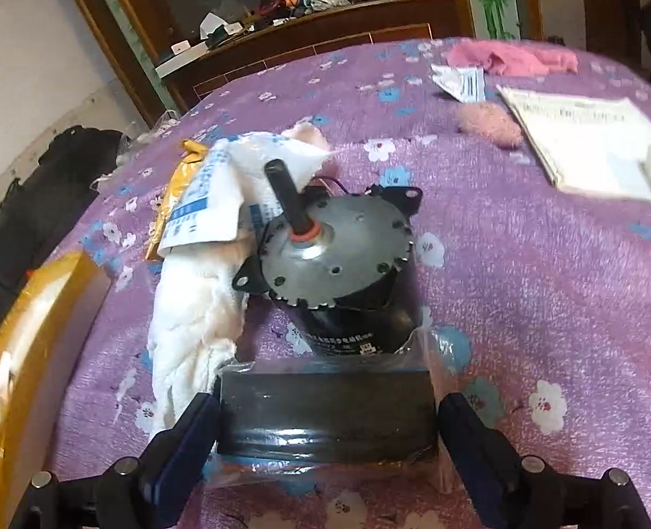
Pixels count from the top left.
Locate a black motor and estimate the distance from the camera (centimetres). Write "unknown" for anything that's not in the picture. 337,263, 11.4 centimeters
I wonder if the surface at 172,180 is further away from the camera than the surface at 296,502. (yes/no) yes
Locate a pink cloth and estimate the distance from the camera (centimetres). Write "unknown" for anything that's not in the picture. 508,59, 32.6 centimeters
